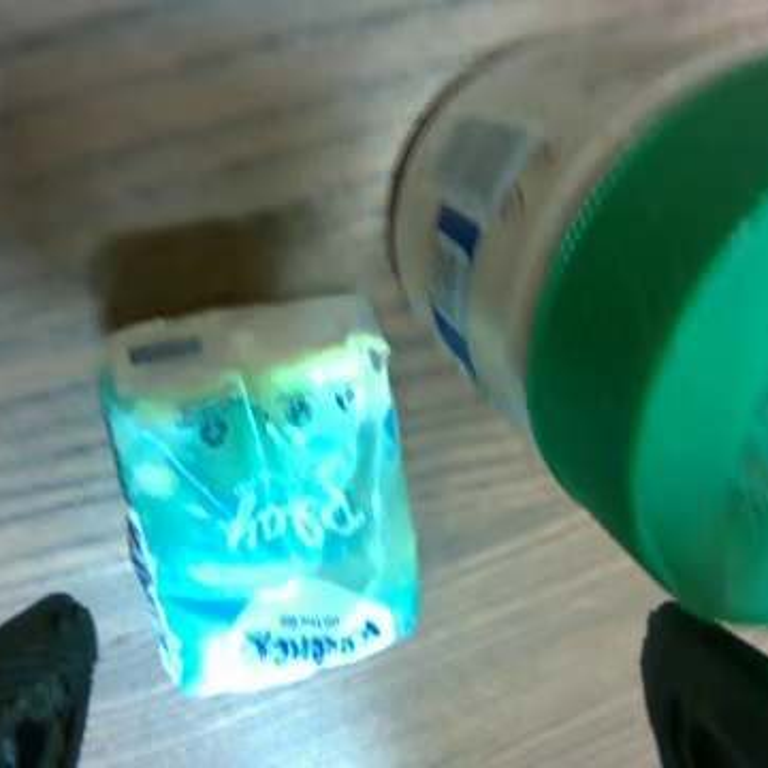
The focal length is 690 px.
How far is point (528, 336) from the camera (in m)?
0.087
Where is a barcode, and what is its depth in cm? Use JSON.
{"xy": [487, 152], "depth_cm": 10.4}
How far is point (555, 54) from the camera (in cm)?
12.1
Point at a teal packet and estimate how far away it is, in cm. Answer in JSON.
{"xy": [246, 391], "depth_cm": 11.1}
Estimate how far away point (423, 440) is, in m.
0.163
